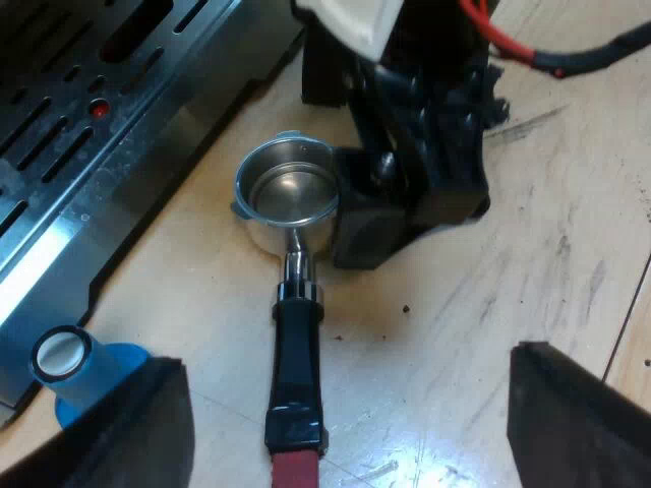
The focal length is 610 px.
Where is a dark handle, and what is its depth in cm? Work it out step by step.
Pixel: (295, 414)
Endpoints: (296, 299), (296, 450)
Size in pixels = 450 - 299 = 151 px
Actual size: about 7.1 cm
Distance from the camera = focal length * actual size / size in pixels = 610 * 7.1 / 151 = 28.7 cm
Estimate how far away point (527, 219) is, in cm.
34.5
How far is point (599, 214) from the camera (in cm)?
34.6
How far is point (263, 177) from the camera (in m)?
0.332
